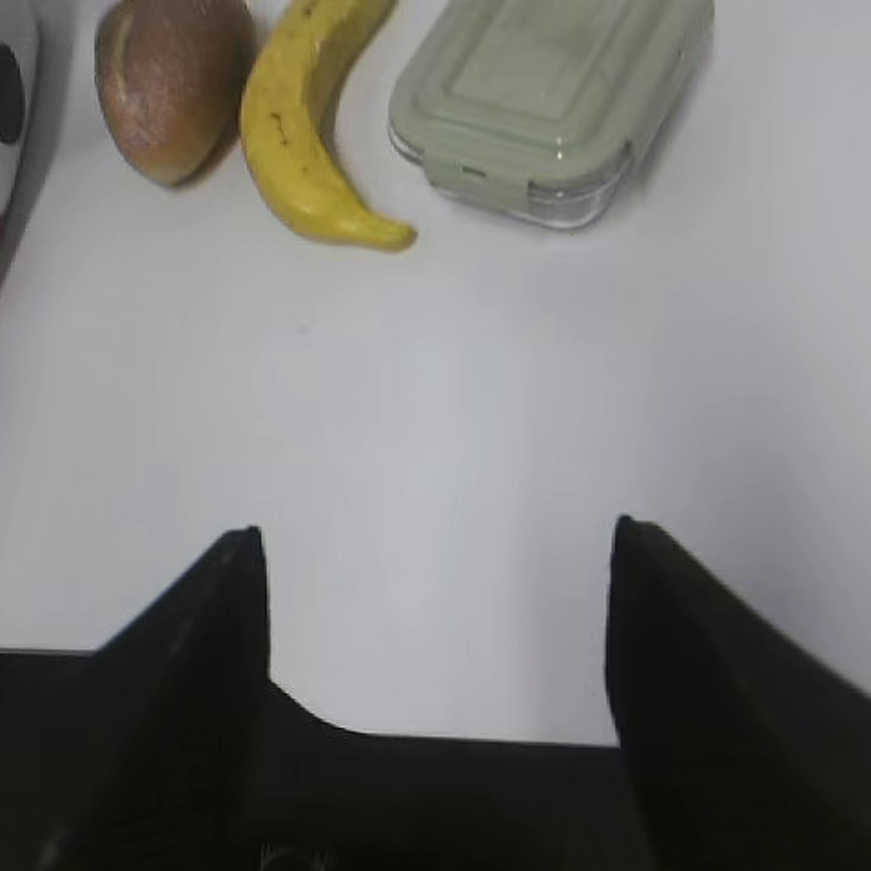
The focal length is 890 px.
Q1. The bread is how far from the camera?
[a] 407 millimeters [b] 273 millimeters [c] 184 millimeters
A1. [a] 407 millimeters

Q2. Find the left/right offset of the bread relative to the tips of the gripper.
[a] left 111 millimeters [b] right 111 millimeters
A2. [a] left 111 millimeters

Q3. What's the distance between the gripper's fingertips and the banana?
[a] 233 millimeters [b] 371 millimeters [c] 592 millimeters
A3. [b] 371 millimeters

